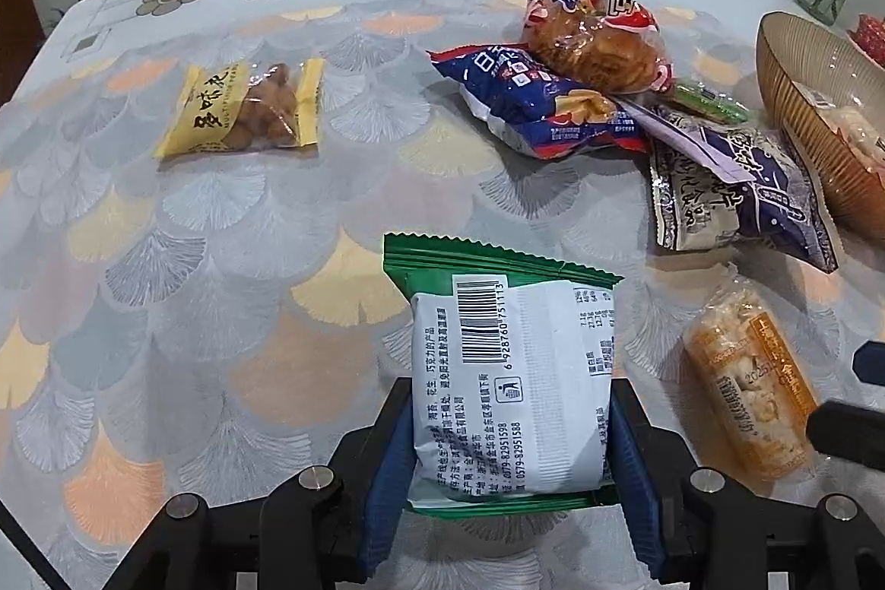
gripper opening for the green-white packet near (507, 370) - 48 mm
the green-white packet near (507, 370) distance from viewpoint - 110 mm
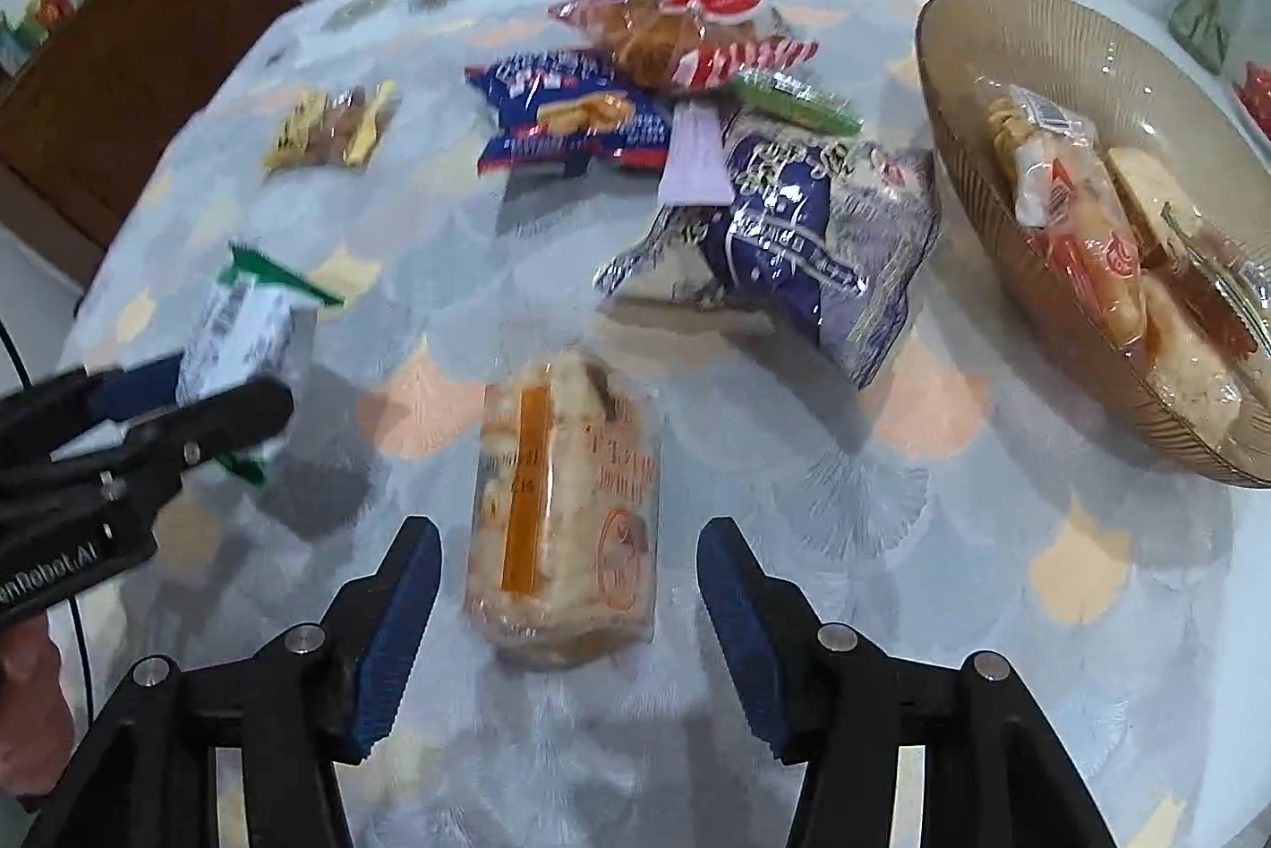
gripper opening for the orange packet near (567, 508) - 51 mm
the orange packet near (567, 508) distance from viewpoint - 134 mm
